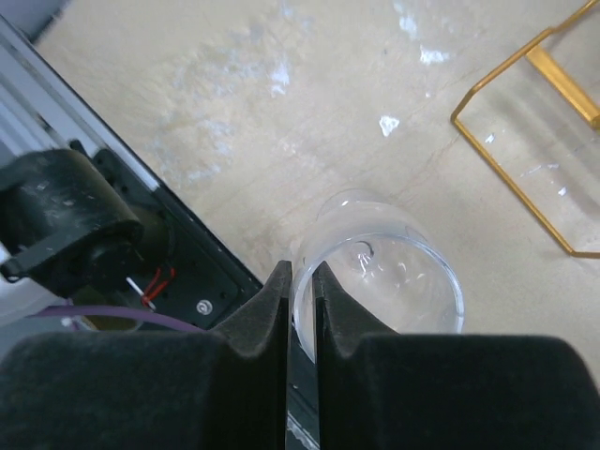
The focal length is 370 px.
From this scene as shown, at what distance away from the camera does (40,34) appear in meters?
0.40

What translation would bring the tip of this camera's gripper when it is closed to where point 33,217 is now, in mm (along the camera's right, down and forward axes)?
(-153, -23, 56)

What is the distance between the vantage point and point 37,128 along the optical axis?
380mm

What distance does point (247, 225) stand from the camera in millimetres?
340

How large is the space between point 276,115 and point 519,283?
25.5 cm

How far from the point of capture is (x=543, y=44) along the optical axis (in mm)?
303

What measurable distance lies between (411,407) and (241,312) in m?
0.07

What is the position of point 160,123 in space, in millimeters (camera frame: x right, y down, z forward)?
(-143, -105, 360)

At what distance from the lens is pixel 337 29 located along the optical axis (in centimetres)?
33.4

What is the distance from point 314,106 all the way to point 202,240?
16.0cm

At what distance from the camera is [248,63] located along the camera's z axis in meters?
0.35

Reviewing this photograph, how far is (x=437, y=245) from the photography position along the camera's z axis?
311 mm

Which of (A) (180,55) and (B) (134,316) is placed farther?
(A) (180,55)

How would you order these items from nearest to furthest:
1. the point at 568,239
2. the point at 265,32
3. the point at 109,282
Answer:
the point at 109,282 < the point at 568,239 < the point at 265,32

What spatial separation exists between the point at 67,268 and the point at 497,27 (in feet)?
1.23

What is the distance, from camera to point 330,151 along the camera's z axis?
1.083ft

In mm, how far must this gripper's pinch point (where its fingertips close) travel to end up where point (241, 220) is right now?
202

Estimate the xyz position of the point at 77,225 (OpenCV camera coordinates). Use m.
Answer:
(-0.131, -0.003, 0.209)

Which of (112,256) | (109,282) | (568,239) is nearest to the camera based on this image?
(112,256)

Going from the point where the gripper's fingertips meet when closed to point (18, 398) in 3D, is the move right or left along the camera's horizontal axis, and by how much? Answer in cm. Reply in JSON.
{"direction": "left", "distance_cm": 2.3}

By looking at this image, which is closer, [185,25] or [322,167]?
[322,167]

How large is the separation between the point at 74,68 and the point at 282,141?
9.45 inches

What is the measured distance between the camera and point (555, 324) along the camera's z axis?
0.29 m

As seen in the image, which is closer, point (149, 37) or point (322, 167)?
point (322, 167)

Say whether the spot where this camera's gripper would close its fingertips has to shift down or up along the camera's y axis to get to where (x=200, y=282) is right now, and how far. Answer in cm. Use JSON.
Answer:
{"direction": "down", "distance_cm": 3.2}

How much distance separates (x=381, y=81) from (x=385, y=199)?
0.10 m

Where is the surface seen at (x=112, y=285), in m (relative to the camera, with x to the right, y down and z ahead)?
(-0.137, 0.039, 0.257)
